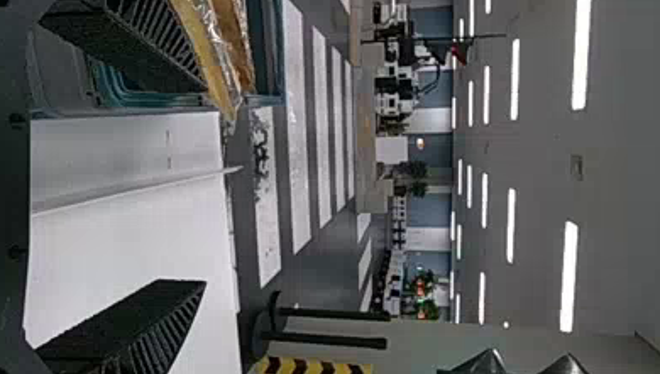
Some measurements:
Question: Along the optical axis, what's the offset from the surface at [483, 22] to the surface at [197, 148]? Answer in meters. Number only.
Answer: -7.51

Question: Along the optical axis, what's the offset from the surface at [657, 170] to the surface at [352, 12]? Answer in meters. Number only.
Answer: 3.68

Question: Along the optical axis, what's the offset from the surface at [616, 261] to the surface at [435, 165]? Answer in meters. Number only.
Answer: 10.52

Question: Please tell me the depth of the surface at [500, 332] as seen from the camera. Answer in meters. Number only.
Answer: 2.79

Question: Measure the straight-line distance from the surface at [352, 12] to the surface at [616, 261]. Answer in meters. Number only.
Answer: 5.16

